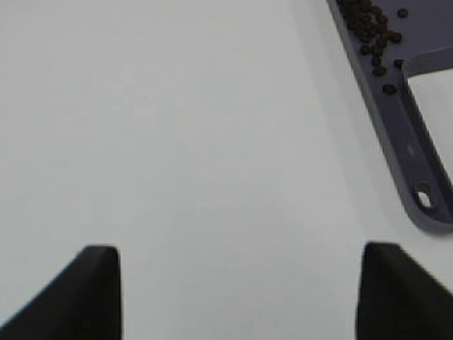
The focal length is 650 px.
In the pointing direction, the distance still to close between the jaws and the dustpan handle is 28 cm.
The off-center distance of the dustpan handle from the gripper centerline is 13 cm right.
